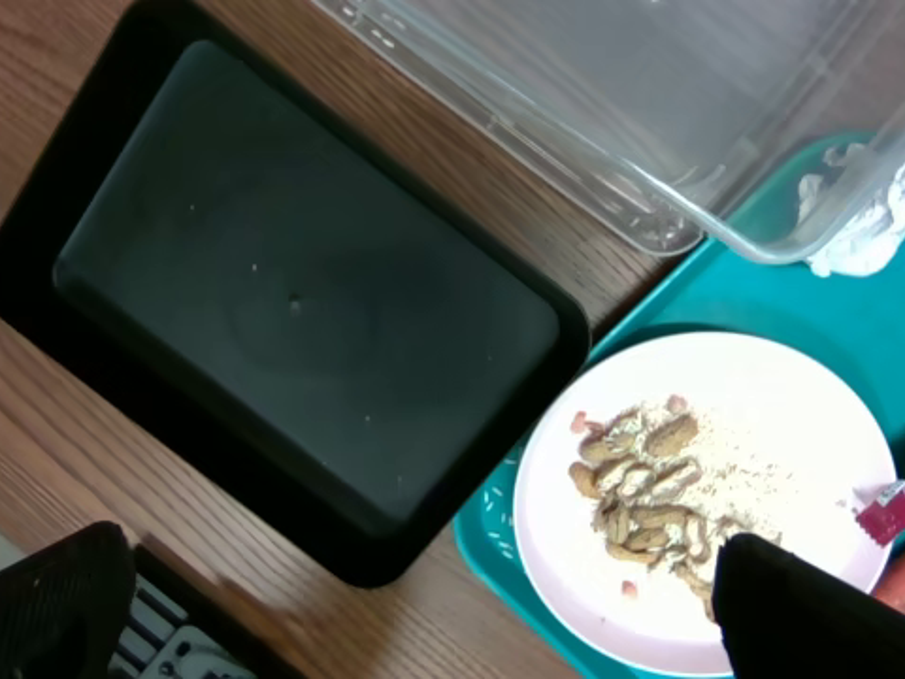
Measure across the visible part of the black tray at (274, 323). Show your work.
Real size ≈ 27.3 cm
Opposite edges: (57, 128), (492, 468)
Size in pixels = √((492 − 57)² + (468 − 128)²) = 552 px
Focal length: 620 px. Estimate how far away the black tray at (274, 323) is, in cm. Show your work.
Depth = focal length × real size / size in pixels = 620 × 27.3 / 552 = 30.7 cm
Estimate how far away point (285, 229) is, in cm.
32.8
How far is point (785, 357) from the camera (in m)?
0.295
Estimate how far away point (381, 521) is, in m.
0.349
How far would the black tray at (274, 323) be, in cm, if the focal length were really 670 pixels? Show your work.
Depth = focal length × real size / size in pixels = 670 × 27.3 / 552 = 33.1 cm
